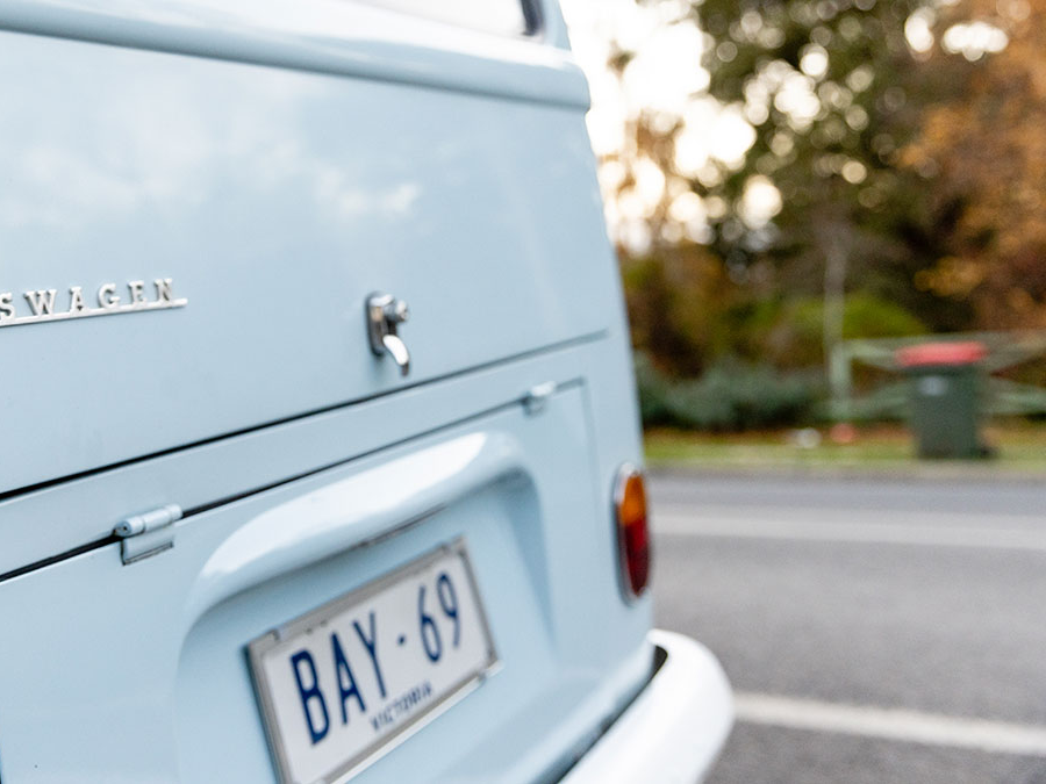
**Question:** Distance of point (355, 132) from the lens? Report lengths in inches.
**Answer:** 58.0

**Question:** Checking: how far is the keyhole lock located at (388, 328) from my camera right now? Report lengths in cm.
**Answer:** 148.2

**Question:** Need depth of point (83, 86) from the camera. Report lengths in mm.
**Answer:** 1373

